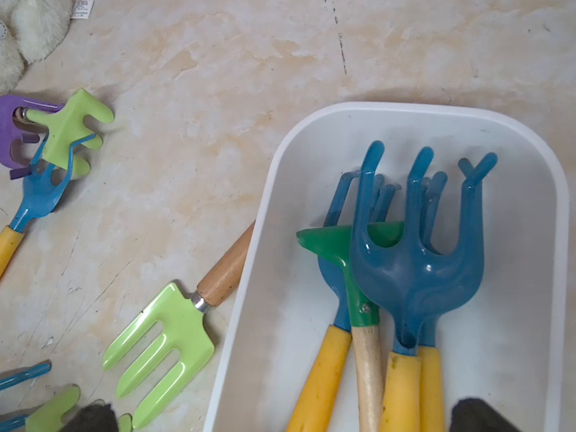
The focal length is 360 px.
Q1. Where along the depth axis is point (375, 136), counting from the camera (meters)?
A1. About 0.250 meters.

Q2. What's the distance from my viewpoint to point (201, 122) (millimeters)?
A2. About 350 millimeters.

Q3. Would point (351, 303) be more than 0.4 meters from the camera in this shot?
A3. Nope.

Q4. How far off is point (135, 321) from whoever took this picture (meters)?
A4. About 0.300 meters.

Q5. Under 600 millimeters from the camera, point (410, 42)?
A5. Yep.

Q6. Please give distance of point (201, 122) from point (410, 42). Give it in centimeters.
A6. About 20.0 centimeters.

